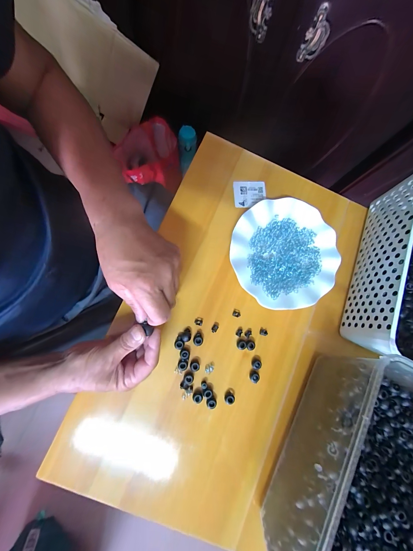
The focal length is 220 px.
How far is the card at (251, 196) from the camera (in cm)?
40.0
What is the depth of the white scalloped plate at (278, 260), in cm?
36.4
